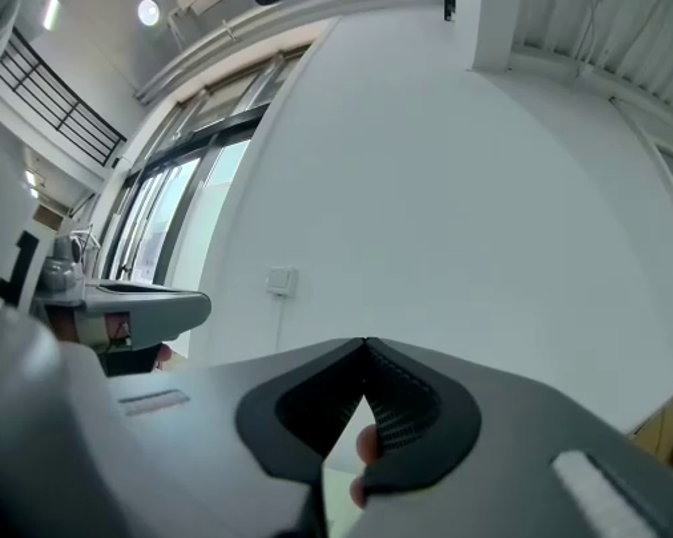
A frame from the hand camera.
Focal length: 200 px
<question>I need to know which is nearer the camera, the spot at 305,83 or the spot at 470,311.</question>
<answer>the spot at 470,311</answer>
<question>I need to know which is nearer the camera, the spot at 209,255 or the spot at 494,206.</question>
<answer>the spot at 494,206</answer>
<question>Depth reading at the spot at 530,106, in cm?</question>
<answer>about 45.7cm</answer>
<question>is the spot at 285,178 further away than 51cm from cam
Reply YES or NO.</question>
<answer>YES</answer>
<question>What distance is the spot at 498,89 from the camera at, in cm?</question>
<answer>about 51.8cm</answer>
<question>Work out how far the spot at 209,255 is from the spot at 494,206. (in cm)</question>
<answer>about 100.9cm</answer>
